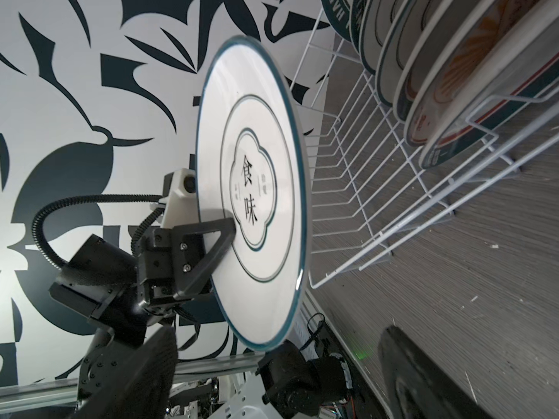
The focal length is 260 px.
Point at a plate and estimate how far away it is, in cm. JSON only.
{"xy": [251, 151], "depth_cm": 19.4}
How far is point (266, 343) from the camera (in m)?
0.178
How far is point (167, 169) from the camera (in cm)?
58.8
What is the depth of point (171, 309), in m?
0.286
